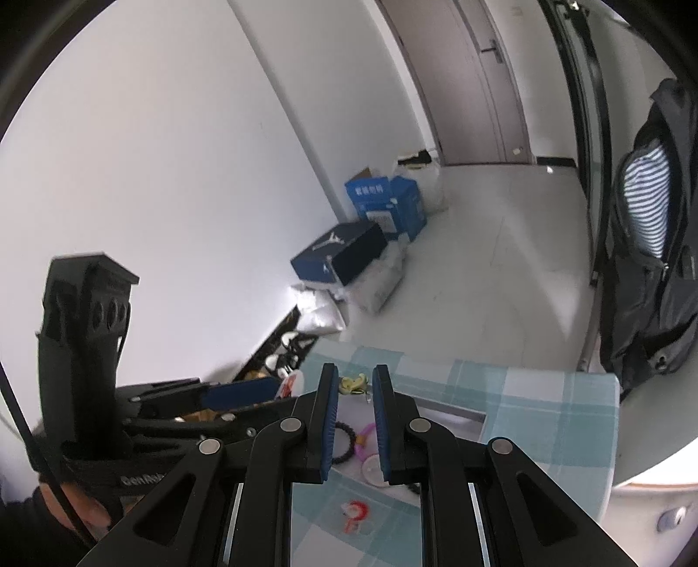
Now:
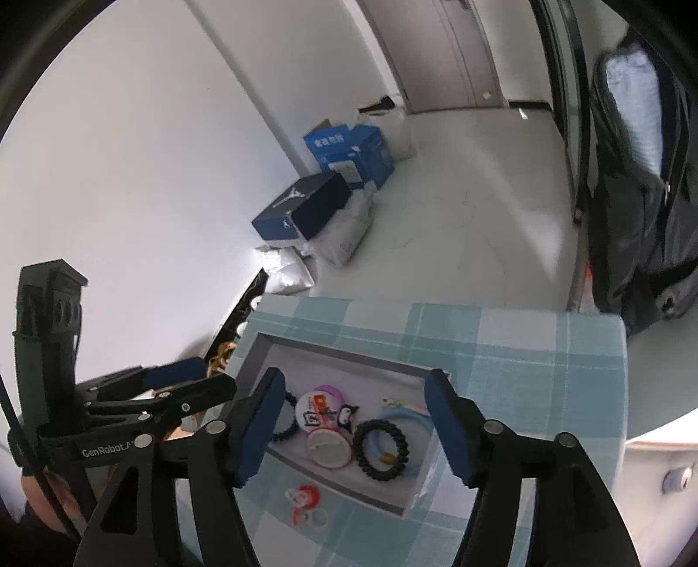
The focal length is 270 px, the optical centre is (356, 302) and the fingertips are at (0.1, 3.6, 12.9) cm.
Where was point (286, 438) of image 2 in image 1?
[341, 462]
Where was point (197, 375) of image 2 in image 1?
[264, 398]
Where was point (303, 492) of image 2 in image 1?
[355, 506]
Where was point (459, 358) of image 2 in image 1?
[488, 405]
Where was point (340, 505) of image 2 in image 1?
[386, 517]
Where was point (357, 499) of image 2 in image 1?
[403, 512]
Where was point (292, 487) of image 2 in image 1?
[344, 503]
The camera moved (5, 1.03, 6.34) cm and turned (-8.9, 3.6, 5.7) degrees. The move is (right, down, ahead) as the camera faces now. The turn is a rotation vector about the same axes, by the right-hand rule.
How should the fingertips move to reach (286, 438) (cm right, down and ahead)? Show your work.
Same point in image 1: (341, 462)
Lens distortion: too large to triangulate
Estimated depth ≈ 22.9 cm
Right of the camera ≈ -6.7 cm
Down from the camera ≈ 13.1 cm
From the fingertips = (right, down, depth) - fingertips = (-6.7, 13.1, 22.9) - (0.1, 3.6, 12.9) = (-6.8, 9.5, 10.0) cm
Would the fingertips close on that exact spot? no
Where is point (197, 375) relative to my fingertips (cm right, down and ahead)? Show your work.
Same point in image 1: (264, 398)
Lens distortion: too large to triangulate
Estimated depth ≈ 19.2 cm
Right of the camera ≈ -13.3 cm
Down from the camera ≈ 6.2 cm
From the fingertips = (right, down, depth) - fingertips = (-13.3, 6.2, 19.2) - (0.1, 3.6, 12.9) = (-13.4, 2.6, 6.3) cm
Would the fingertips close on that exact spot? no
